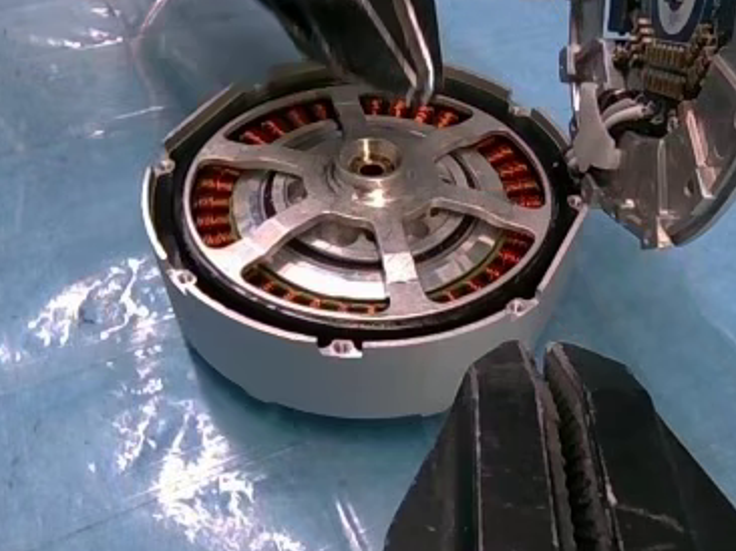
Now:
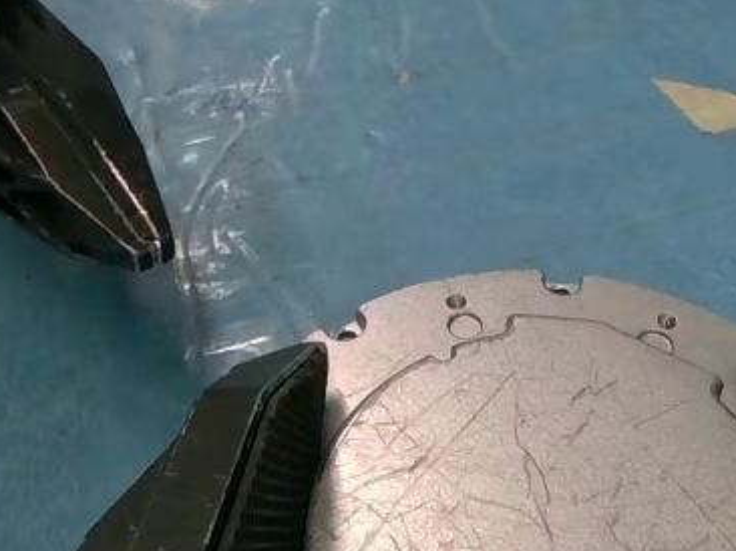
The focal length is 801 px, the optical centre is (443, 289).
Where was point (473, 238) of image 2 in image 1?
hidden
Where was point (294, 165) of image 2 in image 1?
[213, 5]
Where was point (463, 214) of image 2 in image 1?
hidden
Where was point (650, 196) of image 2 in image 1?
[479, 31]
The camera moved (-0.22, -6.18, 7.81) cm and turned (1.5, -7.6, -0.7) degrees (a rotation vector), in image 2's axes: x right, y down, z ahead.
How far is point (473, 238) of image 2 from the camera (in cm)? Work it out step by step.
Same point in image 1: hidden, so can't triangulate
Depth by eye: about 20.2 cm
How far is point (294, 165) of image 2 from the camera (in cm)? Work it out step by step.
Same point in image 1: (213, 5)
Lens distortion: small
Without the rotation = (213, 5) rotated by (-1.5, 7.6, 0.7) degrees = (329, 34)
Shift in y = 34 - 165 = -131 px
Pixels from centre = 34 - 289 = -255 px
Depth = (focal length * move down - pixels from centre * move ahead) / shift = (801 * (-6.18) - (-255) * 7.81) / (-131) = (-4950.18 - (-1991.55)) / (-131) = -2958.63 / (-131) = 22.6 cm
